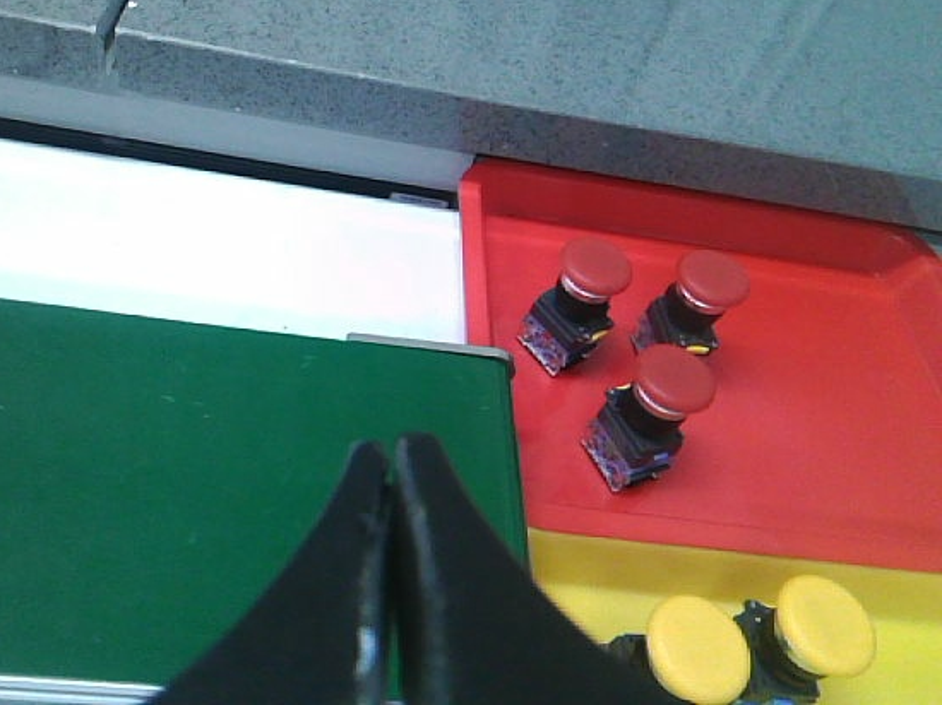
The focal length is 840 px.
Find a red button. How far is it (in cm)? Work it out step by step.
Location: (673, 384)
Edges: (636, 377), (714, 390)
Size in the image = √((714 − 636)² + (390 − 377)²) = 79 px
Physical size ≈ 3.5 cm
Distance from the camera = focal length × physical size / size in the image = 840 × 3.5 / 79 = 37.2 cm
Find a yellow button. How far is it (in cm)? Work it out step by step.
Location: (699, 663)
Edges: (648, 650), (747, 650)
Size in the image = 747 − 648 = 99 px
Physical size ≈ 3.6 cm
Distance from the camera = focal length × physical size / size in the image = 840 × 3.6 / 99 = 30.5 cm
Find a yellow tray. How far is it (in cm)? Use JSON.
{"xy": [608, 584], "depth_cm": 39.2}
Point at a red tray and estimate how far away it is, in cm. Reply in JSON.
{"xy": [810, 457], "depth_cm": 46.8}
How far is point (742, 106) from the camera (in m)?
0.527
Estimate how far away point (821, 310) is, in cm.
55.4
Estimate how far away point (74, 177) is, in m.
0.510
